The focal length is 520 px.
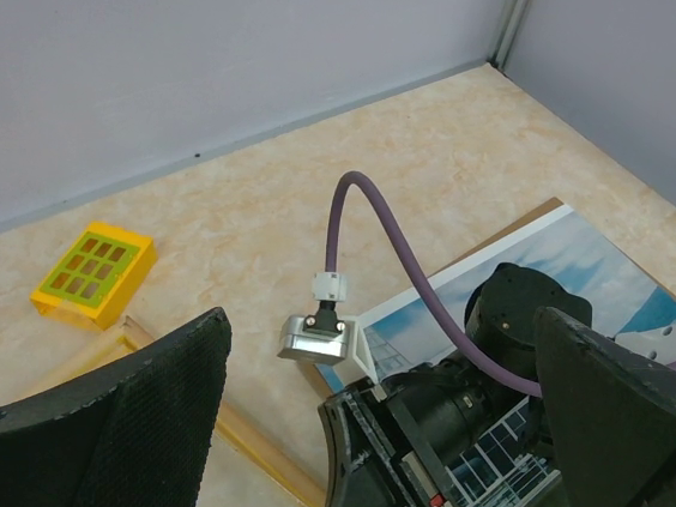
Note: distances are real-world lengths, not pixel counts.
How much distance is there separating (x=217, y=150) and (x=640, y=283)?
0.541 metres

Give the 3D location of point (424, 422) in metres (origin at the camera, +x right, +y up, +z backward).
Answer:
(0.054, -0.105, -0.317)

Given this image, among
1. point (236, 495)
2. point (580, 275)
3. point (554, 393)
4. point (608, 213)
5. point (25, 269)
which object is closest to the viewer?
point (554, 393)

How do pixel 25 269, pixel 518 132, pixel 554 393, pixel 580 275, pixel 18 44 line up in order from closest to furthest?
pixel 554 393
pixel 18 44
pixel 25 269
pixel 580 275
pixel 518 132

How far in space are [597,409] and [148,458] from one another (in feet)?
0.287

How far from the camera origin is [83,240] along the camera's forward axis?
1.688 ft

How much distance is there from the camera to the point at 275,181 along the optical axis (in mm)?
631

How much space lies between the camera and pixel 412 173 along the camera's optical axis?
66.4 cm

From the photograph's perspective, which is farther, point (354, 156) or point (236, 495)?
point (354, 156)

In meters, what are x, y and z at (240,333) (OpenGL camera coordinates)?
(-0.092, -0.076, -0.503)

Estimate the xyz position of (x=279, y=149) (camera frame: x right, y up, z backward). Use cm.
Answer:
(-7.2, 13.2, -66.7)

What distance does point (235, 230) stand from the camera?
1.901 ft

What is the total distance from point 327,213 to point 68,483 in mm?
539

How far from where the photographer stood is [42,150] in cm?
55.0

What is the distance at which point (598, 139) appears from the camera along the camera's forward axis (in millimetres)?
799

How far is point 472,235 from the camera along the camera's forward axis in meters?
0.605

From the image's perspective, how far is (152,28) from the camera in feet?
1.728

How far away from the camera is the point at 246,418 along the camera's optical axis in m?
0.452

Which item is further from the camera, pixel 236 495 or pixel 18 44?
pixel 18 44

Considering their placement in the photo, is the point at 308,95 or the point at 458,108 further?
the point at 458,108

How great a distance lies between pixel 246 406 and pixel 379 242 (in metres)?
0.232

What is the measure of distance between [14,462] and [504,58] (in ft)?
3.112

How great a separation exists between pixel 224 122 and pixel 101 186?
162mm
